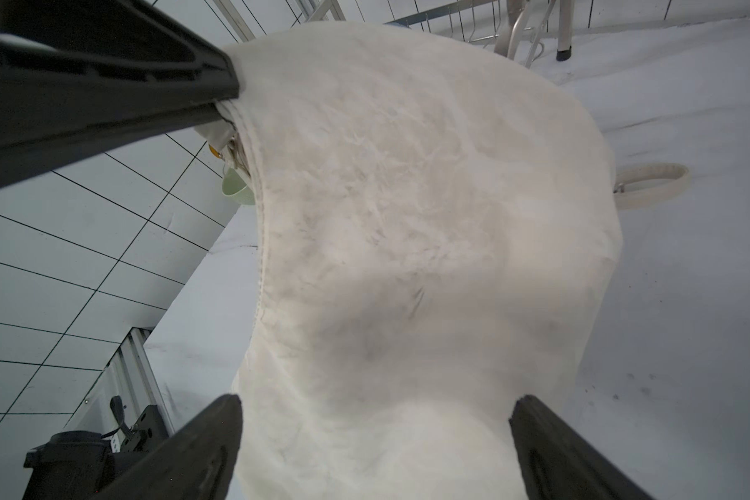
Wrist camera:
> The strap, relative to the gripper: left side or right side?
right
> Up or down from the gripper's aim in the wrist cam: how far to the strap in centimetres? Leave out the unit. Use signs: + is up.
1.5
> In this picture, how far from the camera is the strap in centimetres? Leave out the unit.
24.7
